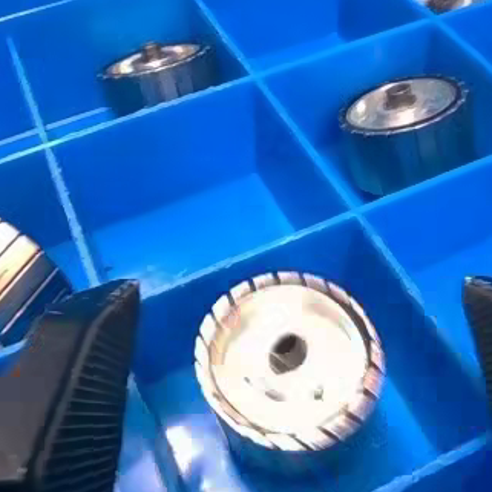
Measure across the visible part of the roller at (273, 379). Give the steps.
Real span ≈ 3.6 cm
Endpoints: (213, 410), (375, 329)
Apparent span = √((375 − 213)² + (410 − 329)²) = 181 px
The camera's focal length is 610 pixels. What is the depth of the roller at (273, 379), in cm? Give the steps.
Depth = focal length × real span ÷ apparent span = 610 × 3.6 ÷ 181 = 12.1 cm
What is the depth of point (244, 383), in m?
0.12
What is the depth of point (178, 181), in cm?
17.6
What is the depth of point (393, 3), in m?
0.19
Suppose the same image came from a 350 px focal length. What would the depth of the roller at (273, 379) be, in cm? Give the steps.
Depth = focal length × real span ÷ apparent span = 350 × 3.6 ÷ 181 = 7.0 cm
